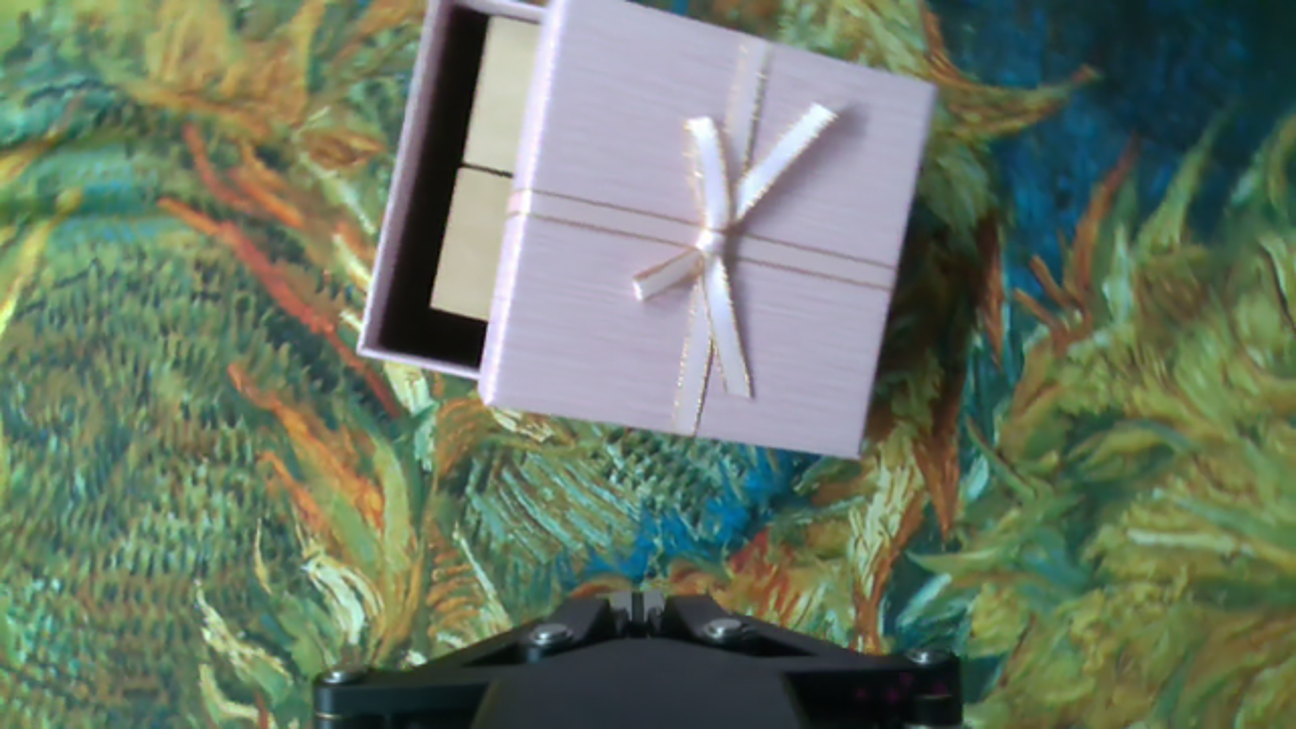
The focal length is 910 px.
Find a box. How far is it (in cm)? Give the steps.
Position in the image: (592, 355)
Edges: (513, 193), (894, 274)
Apparent span = √((894 - 513)² + (274 - 193)²) = 390 px
Real span ≈ 14.9 cm
Depth = focal length × real span / apparent span = 910 × 14.9 / 390 = 34.8 cm
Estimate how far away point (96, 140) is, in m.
0.433
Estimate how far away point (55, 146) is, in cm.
43.4
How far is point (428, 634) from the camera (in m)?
0.429
